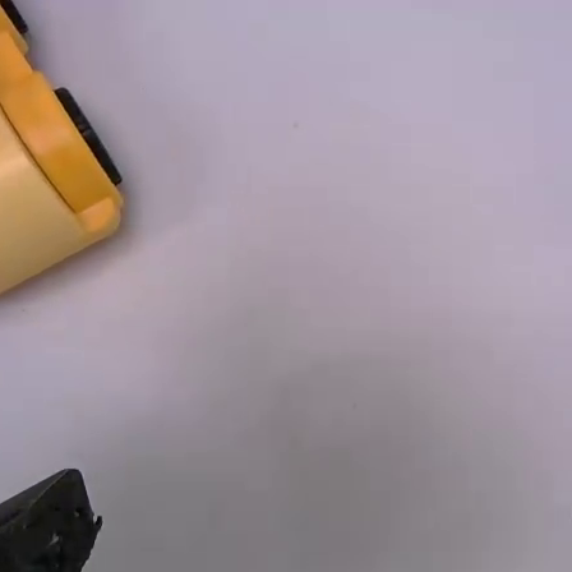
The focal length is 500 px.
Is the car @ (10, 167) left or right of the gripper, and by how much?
Left by 2.8 in.

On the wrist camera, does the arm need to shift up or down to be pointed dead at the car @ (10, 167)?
Up.

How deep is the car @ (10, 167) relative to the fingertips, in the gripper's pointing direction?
1.6 in.

